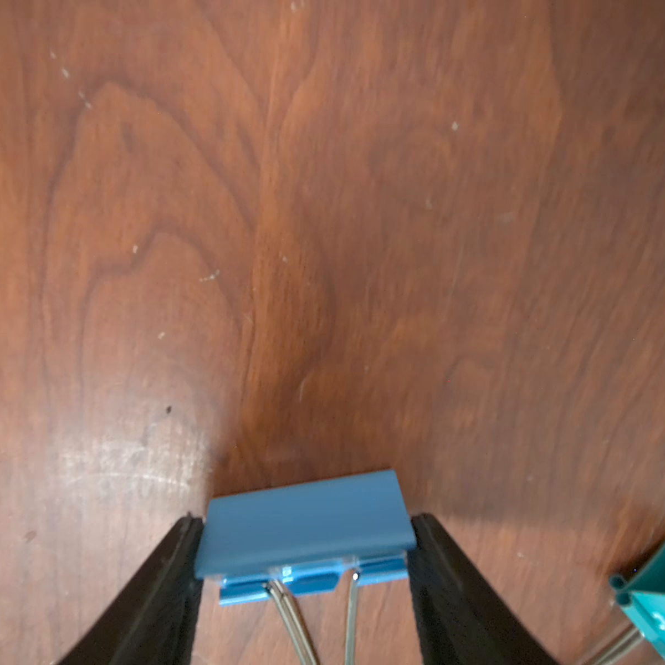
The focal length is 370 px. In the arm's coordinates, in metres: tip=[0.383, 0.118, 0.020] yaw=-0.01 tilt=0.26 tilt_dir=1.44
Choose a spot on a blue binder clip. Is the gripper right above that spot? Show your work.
Blue binder clip: at (284, 538)
Going straight down, the gripper lands at: (312, 540)
Error right in the image ≈ -0.007 m
Error up in the image ≈ 0.007 m
Image right, in the arm's axes = (cos(yaw), sin(yaw)) = (cos(-0.01), sin(-0.01)) = (1.000, -0.010)
Image up, in the arm's axes = (-sin(yaw), cos(yaw)) = (0.010, 1.000)
Move = error right * image right + error up * image up = -0.007 * (1.000, -0.010) + 0.007 * (0.010, 1.000) = (-0.007, 0.007) m
Target = tip + move = (0.383, 0.118) + (-0.007, 0.007) = (0.376, 0.125) m
Distance to move = sqrt((-0.007)^2 + 0.007^2) = 0.010 m
Lined up (within 0.02 m)? 0.010 < 0.02, so yes
